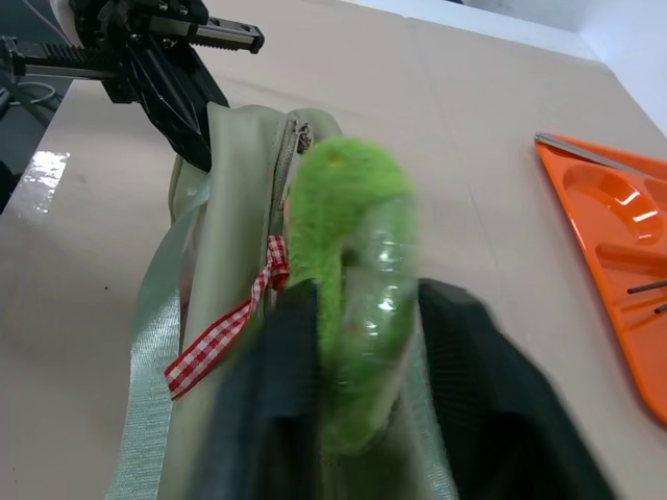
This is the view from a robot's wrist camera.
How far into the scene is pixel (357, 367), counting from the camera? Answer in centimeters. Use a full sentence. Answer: In this image, the depth of pixel (357, 367) is roughly 8.4 centimeters.
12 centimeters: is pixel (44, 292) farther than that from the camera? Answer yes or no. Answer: yes
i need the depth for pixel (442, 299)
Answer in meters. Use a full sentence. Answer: Pixel (442, 299) lies at roughly 0.082 meters from the camera.
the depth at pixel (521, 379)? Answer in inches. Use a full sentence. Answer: Relative to the camera, pixel (521, 379) sits at a depth of 2.6 inches.
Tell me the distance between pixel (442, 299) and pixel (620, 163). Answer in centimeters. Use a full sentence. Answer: Between pixel (442, 299) and pixel (620, 163), the distance is 58.0 centimeters.
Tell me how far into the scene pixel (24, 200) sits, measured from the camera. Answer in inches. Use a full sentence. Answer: Pixel (24, 200) sits 11.8 inches from the camera.
